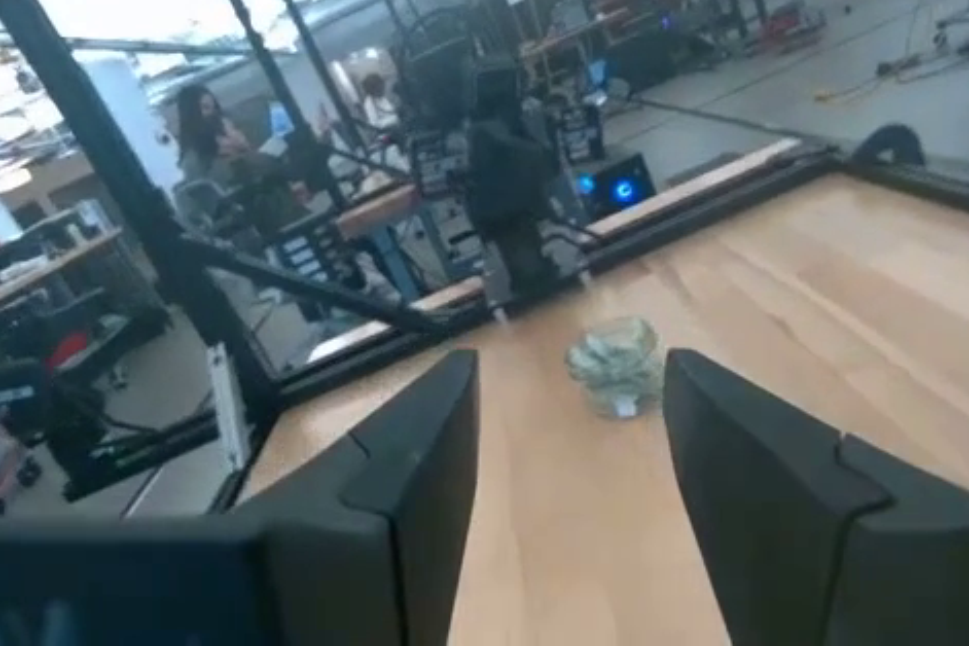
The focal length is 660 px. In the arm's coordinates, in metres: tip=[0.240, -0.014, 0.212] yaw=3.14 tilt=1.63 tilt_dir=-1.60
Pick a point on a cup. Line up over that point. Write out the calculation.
Cup: pixel (616, 367)
Spot straight below the gripper: below the picture
Gap right in the picture ~ -0.004 m
Gap up in the picture ~ 0.335 m
Picture right, in the arm's axes = (cos(yaw), sin(yaw)) = (cos(3.14), sin(3.14)) = (-1.000, 0.002)
Picture up, in the arm's axes = (-sin(yaw), cos(yaw)) = (-0.002, -1.000)
Move = gap right * picture right + gap up * picture up = -0.004 * (-1.000, 0.002) + 0.335 * (-0.002, -1.000) = (0.003, -0.335) m
Target = tip + move = (0.240, -0.014) + (0.003, -0.335) = (0.243, -0.349) m
Distance to move = sqrt(0.003**2 + (-0.335)**2) = 0.335 m
Lined up already (within 0.02 m)? 0.335 >= 0.02, so no
